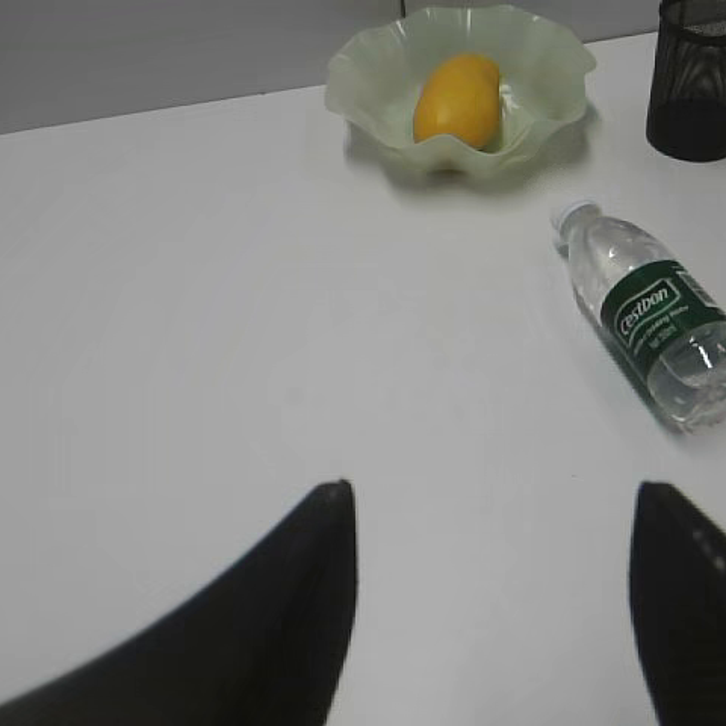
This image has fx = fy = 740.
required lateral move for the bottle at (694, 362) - right
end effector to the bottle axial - 26 cm
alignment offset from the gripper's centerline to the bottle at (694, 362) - right by 11 cm; down by 8 cm
